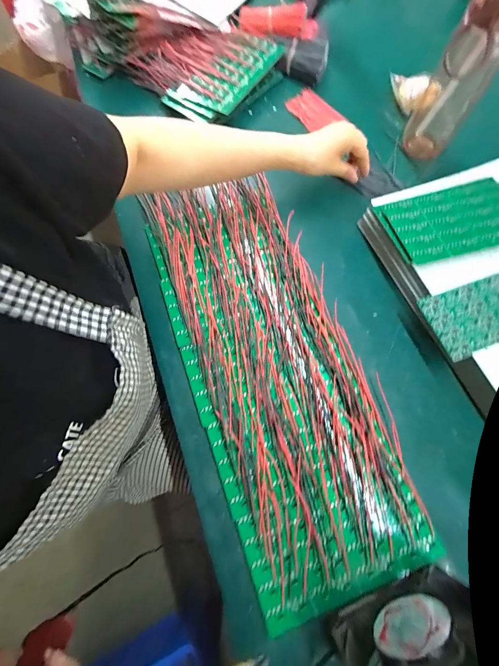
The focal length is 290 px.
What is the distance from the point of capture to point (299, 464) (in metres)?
0.318

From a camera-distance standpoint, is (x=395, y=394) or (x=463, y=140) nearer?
(x=395, y=394)

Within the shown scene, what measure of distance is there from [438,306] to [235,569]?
0.367 metres

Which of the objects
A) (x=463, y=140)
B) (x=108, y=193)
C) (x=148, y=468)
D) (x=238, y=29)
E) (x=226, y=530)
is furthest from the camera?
(x=463, y=140)

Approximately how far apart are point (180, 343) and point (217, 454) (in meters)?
0.140

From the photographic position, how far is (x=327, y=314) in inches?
14.82

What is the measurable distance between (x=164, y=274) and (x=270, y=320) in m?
0.161

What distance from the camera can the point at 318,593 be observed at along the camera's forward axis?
279mm

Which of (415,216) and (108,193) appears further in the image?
(415,216)

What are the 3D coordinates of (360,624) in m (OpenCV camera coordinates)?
(0.099, 0.261, 0.258)

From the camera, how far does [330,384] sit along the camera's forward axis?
34.8 cm

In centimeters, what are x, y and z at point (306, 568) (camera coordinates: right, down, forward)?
(5.7, 23.3, 28.6)

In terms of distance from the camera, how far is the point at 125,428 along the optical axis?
0.247 metres

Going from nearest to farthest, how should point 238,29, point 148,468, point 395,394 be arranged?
point 395,394 < point 148,468 < point 238,29

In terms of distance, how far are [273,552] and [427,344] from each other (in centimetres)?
30.1

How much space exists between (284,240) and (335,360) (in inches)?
7.27

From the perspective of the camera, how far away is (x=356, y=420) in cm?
33.2

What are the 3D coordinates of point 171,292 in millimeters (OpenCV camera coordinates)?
(-106, -54, 390)

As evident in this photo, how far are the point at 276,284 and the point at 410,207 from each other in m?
0.206

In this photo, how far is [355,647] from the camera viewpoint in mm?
242

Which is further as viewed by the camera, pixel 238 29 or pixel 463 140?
pixel 463 140

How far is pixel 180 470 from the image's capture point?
0.438m

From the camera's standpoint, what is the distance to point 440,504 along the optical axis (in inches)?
12.06
